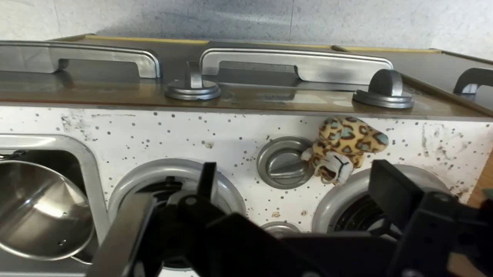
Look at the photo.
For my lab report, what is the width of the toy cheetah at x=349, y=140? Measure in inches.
around 2.1 inches
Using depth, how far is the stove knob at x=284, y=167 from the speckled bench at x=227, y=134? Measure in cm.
around 5.9 centimeters
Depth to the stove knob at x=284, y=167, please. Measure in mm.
around 252 millimeters
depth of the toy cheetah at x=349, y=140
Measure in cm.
around 21.4 centimeters
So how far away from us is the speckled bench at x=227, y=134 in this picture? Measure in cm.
around 24.4 centimeters
